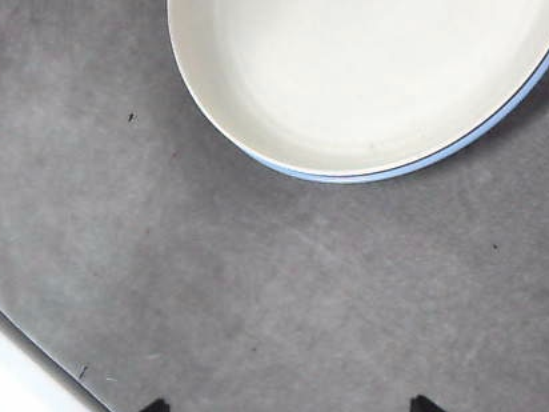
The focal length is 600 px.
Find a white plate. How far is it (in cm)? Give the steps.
Pixel: (359, 68)
Edges: (180, 68), (545, 68)
Apparent size = 545 - 180 = 365 px
Actual size ≈ 18.5 cm
Depth = focal length · actual size / apparent size = 600 · 18.5 / 365 = 30.4 cm
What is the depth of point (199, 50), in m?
0.342
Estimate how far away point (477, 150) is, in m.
0.287
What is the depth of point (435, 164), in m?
0.295
